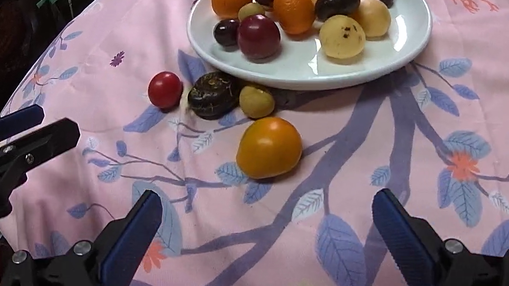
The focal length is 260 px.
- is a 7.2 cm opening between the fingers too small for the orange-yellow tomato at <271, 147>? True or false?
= false
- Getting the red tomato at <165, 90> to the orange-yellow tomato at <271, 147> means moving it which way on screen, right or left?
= right
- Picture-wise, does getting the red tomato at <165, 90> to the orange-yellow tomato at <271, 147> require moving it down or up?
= down
